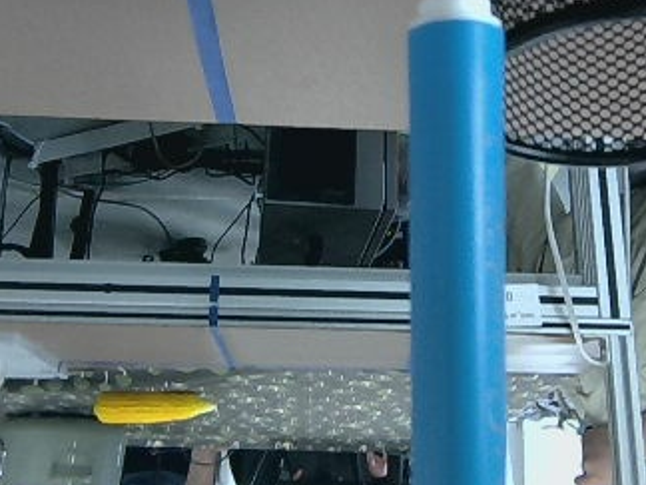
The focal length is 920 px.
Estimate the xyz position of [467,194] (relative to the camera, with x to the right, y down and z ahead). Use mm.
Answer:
(22, -7, 136)

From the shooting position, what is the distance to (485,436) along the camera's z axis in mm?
138

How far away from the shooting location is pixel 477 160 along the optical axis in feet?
0.44

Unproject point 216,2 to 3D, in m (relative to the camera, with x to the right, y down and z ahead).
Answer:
(-0.044, -0.099, 0.379)

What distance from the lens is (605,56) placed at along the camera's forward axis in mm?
258

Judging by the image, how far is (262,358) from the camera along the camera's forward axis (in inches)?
48.78

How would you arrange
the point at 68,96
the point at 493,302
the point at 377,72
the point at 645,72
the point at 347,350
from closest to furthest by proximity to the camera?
the point at 493,302
the point at 645,72
the point at 377,72
the point at 68,96
the point at 347,350

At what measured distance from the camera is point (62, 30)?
0.41 meters

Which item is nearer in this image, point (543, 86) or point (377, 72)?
point (543, 86)

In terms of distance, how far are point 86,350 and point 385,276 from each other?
1.354 feet

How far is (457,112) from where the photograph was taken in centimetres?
13.5

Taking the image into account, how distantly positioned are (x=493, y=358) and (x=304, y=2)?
267 mm

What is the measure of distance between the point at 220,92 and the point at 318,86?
0.161ft

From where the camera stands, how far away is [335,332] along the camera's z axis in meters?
1.09

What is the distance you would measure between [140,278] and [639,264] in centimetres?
83.2

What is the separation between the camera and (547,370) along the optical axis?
129.7 cm

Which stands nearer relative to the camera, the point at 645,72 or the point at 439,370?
the point at 439,370

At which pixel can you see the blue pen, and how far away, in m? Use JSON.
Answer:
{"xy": [459, 304], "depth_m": 0.137}
